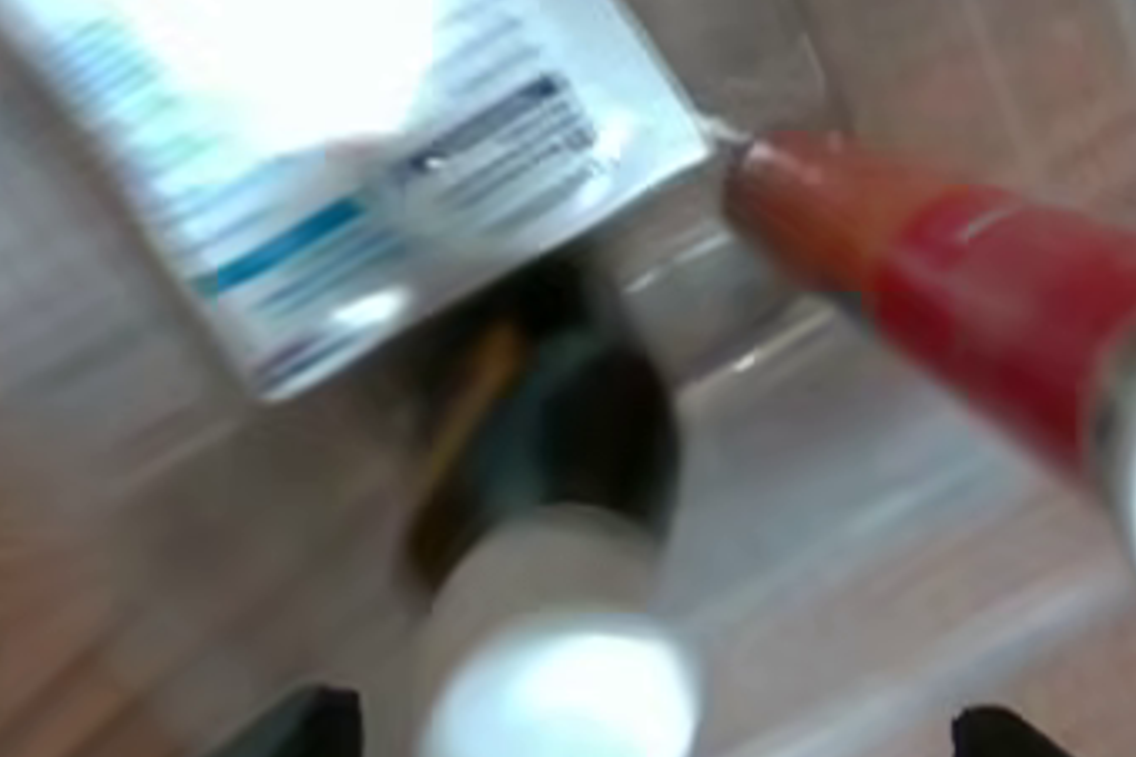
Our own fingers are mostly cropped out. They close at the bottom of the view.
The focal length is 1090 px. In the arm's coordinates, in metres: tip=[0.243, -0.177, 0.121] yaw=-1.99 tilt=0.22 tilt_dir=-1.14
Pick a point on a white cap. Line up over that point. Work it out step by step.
White cap: pixel (554, 661)
Going straight down, the gripper lands at: (618, 653)
Error right in the image ≈ -0.007 m
Error up in the image ≈ 0.000 m
Image right, in the arm's axes = (cos(yaw), sin(yaw)) = (cos(-1.99), sin(-1.99)) = (-0.407, -0.913)
Image up, in the arm's axes = (-sin(yaw), cos(yaw)) = (0.913, -0.407)
Move = error right × image right + error up × image up = -0.007 × (-0.407, -0.913) + 0.000 × (0.913, -0.407) = (0.003, 0.006) m
Target = tip + move = (0.243, -0.177) + (0.003, 0.006) = (0.246, -0.171) m
Distance to move = √(0.003² + 0.006²) = 0.007 m
Lined up already (within 0.02 m)? 0.007 < 0.02, so yes
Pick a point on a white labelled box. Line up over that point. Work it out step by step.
White labelled box: pixel (296, 38)
Going straight down, the gripper lands at: (618, 653)
Error right in the image ≈ -0.039 m
Error up in the image ≈ 0.059 m
Image right, in the arm's axes = (cos(yaw), sin(yaw)) = (cos(-1.99), sin(-1.99)) = (-0.407, -0.913)
Image up, in the arm's axes = (-sin(yaw), cos(yaw)) = (0.913, -0.407)
Move = error right × image right + error up × image up = -0.039 × (-0.407, -0.913) + 0.059 × (0.913, -0.407) = (0.070, 0.012) m
Target = tip + move = (0.243, -0.177) + (0.070, 0.012) = (0.313, -0.165) m
Distance to move = √(0.070² + 0.012²) = 0.071 m
Lined up already (within 0.02 m)? 0.071 ≥ 0.02, so no
